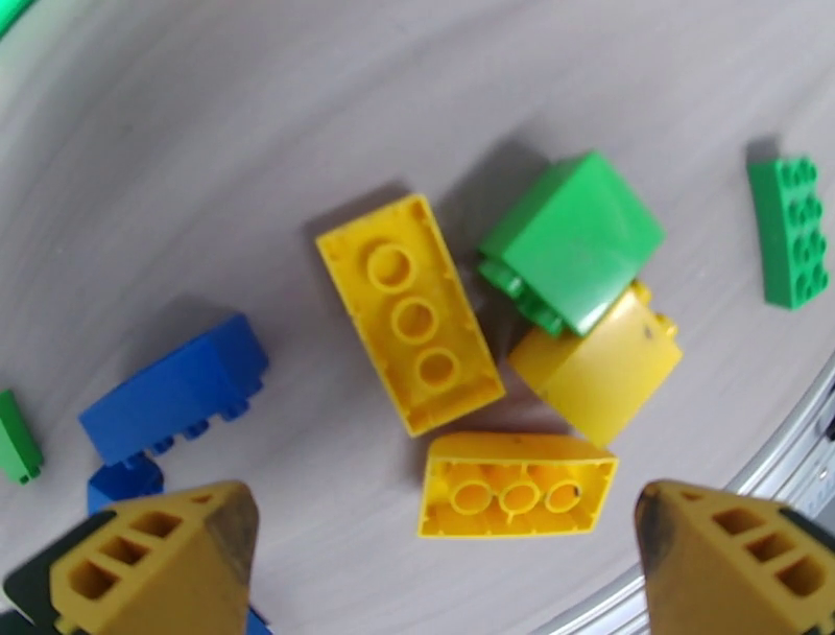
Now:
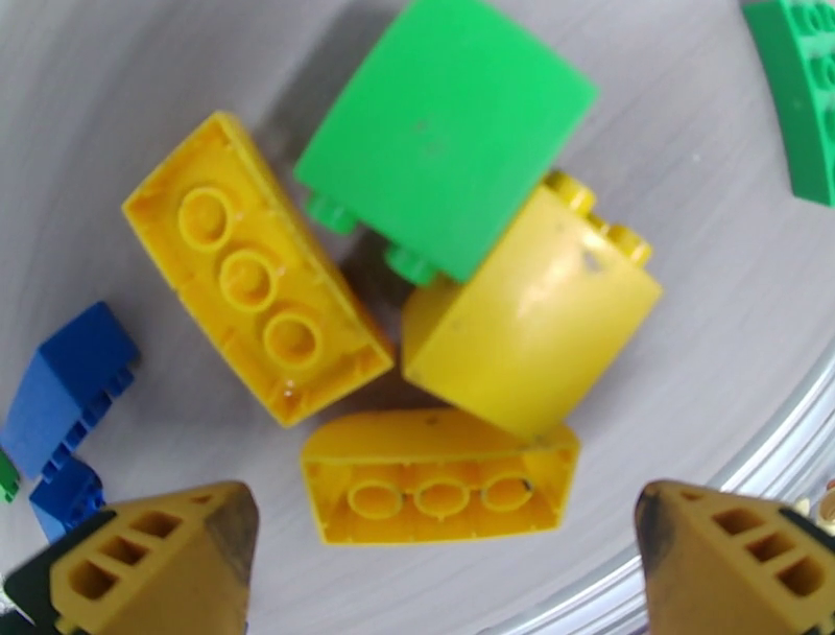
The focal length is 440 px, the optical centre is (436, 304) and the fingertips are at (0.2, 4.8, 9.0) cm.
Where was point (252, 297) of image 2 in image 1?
[414, 332]
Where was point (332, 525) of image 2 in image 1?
[430, 519]
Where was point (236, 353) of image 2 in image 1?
[389, 373]
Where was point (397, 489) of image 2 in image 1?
[490, 488]
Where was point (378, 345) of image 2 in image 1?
[498, 378]
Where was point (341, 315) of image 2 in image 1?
[480, 355]
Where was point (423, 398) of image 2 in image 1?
[505, 425]
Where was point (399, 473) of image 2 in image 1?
[496, 475]
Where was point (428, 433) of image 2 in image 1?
[517, 448]
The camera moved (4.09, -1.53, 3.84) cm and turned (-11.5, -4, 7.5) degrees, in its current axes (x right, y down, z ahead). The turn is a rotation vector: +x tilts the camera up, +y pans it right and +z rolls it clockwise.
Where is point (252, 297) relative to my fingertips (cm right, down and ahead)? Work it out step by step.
In image 1: (414, 332)
Lens distortion: small
Without the rotation = (414, 332) rotated by (11.5, 4, -7.5) degrees = (443, 244)
Disparity in x = 443 − 252 = 191 px
Pixels from centre = 443 − 436 = 7 px
Depth = (focal length × move right − pixels from centre × move ahead) / disparity = (440 × 4.09 − 7 × 3.84) / 191 = (1799.6 − 26.88) / 191 = 1772.72 / 191 = 9.3 cm
Right of the camera ≈ -4.2 cm
Down from the camera ≈ -0.2 cm
From the fingertips = (right, down, depth) − fingertips = (-4.2, -0.2, 9.3) − (0.2, 4.8, 9.0) = (-4.4, -5.0, 0.3) cm
Would the fingertips close on that exact spot? no
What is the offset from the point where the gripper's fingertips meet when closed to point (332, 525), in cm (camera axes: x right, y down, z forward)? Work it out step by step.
In image 1: (430, 519)
Lens distortion: too large to triangulate
Estimated depth ≈ 9.9 cm
Right of the camera ≈ -2.7 cm
Down from the camera ≈ 5.7 cm
From the fingertips = (right, down, depth) − fingertips = (-2.7, 5.7, 9.9) − (0.2, 4.8, 9.0) = (-2.9, 0.9, 0.9) cm
Would the fingertips close on that exact spot? maybe
